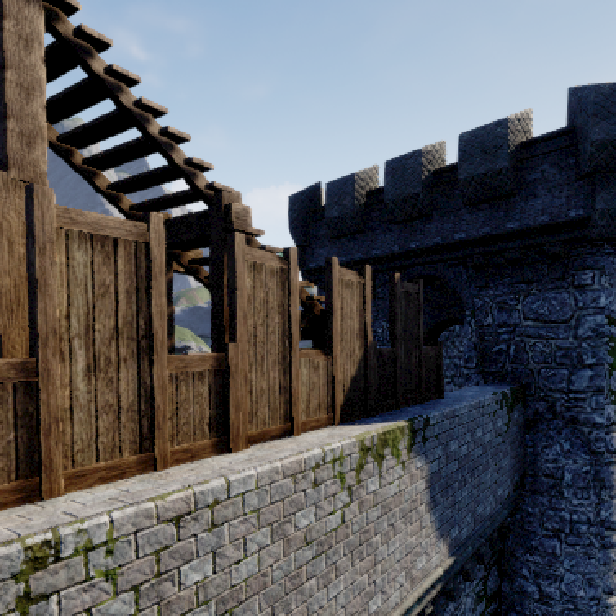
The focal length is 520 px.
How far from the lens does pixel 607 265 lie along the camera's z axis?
41.5 ft

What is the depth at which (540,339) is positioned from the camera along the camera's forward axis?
1347 cm

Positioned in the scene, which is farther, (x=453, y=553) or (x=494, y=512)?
(x=494, y=512)

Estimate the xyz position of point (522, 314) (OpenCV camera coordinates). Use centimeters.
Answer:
(547, 25, 1385)

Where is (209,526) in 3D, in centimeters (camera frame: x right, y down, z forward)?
(-78, 175, 395)

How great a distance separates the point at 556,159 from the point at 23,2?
466 inches

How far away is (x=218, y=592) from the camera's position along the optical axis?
13.0 ft

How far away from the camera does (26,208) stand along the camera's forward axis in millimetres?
3662

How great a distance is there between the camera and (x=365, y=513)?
6097 mm

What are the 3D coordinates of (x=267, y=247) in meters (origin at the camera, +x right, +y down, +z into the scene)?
(-0.54, -0.74, 6.81)

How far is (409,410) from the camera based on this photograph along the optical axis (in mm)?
8309

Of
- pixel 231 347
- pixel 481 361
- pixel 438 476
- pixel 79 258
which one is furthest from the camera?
pixel 481 361

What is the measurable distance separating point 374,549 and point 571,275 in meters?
9.44

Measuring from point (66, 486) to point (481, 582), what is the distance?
1099 centimetres

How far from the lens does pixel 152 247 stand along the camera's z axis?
446 cm

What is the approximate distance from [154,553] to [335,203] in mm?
15253

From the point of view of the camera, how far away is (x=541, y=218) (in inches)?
519

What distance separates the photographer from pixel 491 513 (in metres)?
10.6

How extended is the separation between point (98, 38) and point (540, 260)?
11.6 meters

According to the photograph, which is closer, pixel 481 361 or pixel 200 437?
pixel 200 437

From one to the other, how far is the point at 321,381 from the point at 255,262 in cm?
188

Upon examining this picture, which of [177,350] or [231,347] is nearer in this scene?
[231,347]

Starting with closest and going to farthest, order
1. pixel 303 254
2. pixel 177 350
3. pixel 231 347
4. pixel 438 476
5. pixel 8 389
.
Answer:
1. pixel 8 389
2. pixel 231 347
3. pixel 438 476
4. pixel 303 254
5. pixel 177 350
